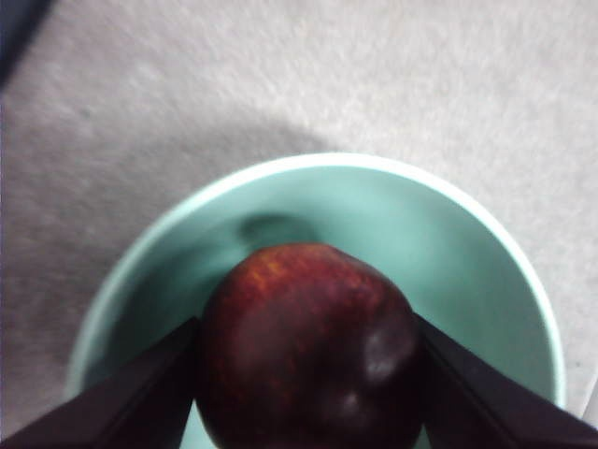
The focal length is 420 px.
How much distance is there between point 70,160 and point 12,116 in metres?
0.02

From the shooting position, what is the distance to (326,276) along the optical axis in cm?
10.0

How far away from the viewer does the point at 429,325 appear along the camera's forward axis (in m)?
0.11

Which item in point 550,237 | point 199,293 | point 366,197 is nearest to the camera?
point 366,197

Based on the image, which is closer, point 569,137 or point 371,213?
point 371,213

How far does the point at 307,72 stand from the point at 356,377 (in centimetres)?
11.8

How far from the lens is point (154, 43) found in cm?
15.6

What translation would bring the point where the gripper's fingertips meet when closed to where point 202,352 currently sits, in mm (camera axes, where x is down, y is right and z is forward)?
(2, -26, -19)

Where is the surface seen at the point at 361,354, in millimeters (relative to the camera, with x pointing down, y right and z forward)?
(28, 12, 92)

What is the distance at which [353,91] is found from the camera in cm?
16.7

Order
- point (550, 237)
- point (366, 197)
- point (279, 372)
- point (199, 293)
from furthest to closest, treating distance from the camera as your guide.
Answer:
point (550, 237), point (199, 293), point (366, 197), point (279, 372)

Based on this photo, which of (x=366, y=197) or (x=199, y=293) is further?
(x=199, y=293)

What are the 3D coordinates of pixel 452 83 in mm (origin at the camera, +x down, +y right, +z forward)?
(-57, 60, 173)

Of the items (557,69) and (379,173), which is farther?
(557,69)

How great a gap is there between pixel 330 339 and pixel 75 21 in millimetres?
145

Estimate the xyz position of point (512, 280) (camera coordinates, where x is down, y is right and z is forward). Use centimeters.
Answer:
(1.5, 5.6, 11.5)

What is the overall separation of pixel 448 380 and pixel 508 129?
124mm

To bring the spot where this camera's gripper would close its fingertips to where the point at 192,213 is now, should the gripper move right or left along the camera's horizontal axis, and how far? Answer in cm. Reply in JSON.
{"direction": "left", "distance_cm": 2.9}

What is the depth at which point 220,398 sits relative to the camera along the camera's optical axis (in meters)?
0.09

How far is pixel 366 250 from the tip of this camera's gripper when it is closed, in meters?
0.04

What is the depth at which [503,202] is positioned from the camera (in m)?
0.17

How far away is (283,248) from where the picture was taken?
0.361 feet

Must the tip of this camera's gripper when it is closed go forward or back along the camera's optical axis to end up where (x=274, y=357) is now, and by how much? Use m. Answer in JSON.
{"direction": "back", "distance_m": 0.032}

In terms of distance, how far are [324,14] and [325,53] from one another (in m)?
0.02

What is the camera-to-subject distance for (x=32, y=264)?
0.15 m

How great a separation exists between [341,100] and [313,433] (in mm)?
121

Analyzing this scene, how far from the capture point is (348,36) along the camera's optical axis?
168 millimetres
